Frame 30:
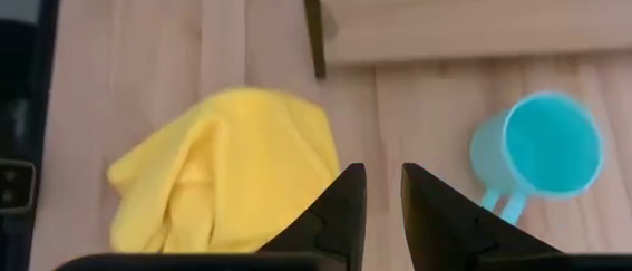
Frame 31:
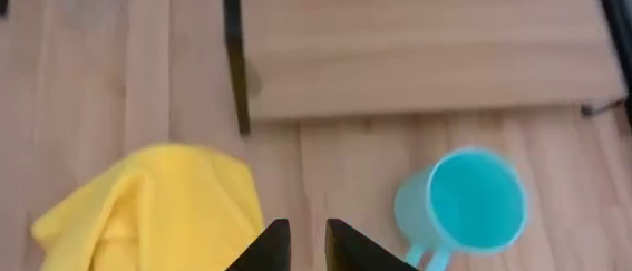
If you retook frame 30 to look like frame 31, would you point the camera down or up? up
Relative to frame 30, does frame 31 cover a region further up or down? up
